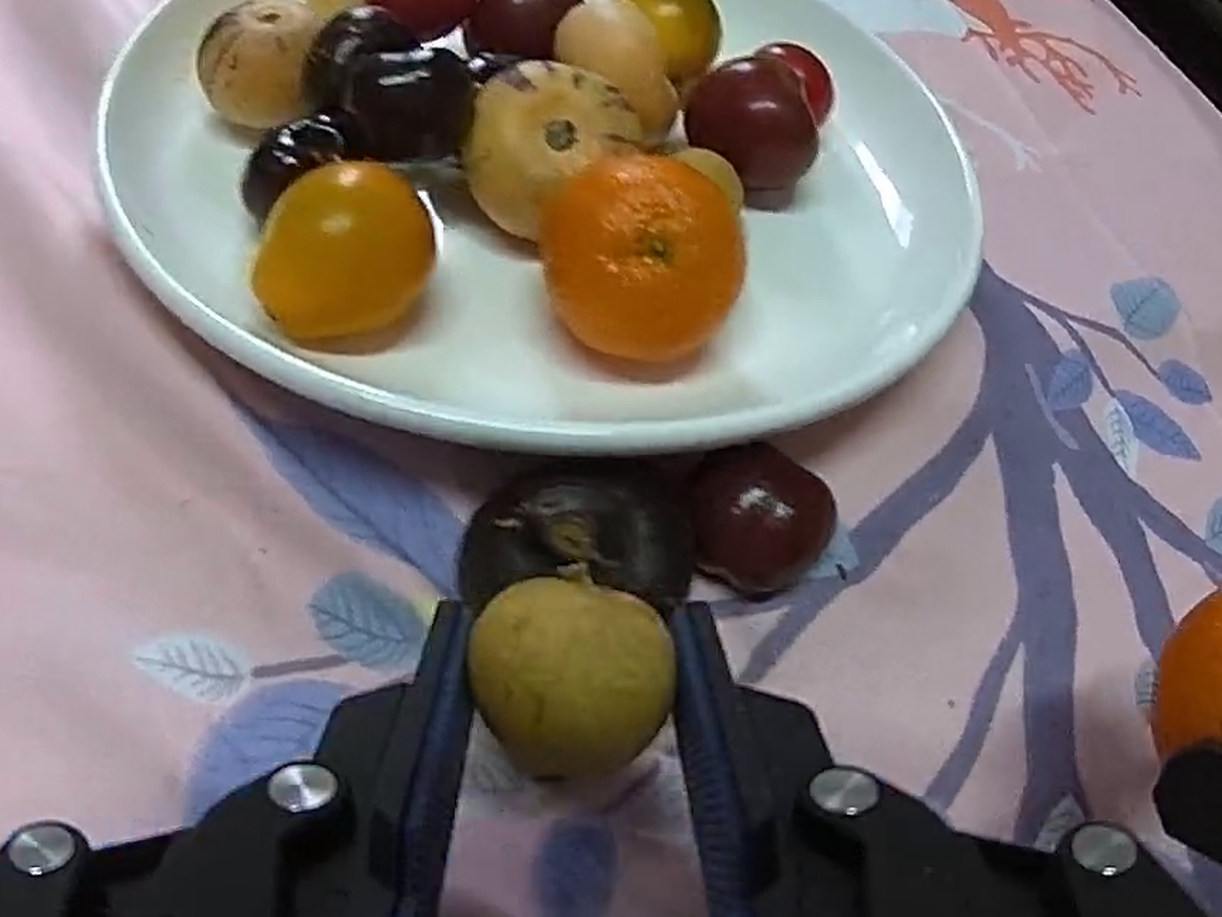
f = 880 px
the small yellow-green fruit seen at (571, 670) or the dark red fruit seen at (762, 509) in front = The small yellow-green fruit
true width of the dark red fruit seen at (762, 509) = 3.1 centimeters
